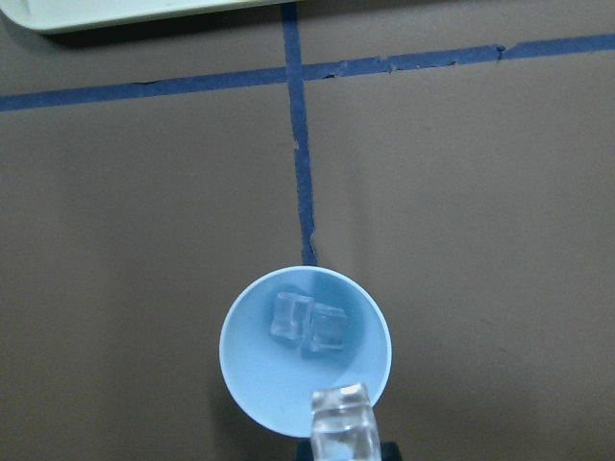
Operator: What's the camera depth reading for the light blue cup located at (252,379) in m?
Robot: Depth: 0.221 m.
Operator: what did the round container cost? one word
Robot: Unknown
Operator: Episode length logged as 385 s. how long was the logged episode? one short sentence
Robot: The episode was 385 s long.
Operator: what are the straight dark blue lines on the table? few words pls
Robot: Strips of blue tape
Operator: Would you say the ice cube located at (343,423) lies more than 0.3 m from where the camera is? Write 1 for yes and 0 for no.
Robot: 0
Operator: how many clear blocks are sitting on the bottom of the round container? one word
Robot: Two
